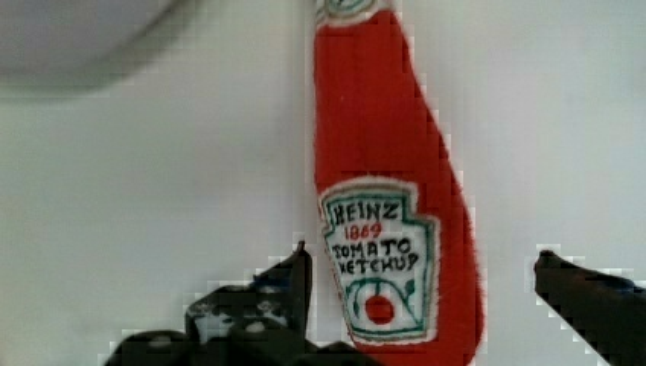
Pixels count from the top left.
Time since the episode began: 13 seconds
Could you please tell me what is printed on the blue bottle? The bottle is red; its label reads "Heinz 1869 Tomato Ketchup".
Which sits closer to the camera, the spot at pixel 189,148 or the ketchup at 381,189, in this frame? the ketchup at 381,189
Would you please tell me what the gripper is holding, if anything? The gripper doesn't appear to be holding anything, as its fingers are open on either side of the red item.
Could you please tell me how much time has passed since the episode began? 13 seconds
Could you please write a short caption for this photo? A red toy ketchup bottle lies on a pale surface near a robot's dark gripper.
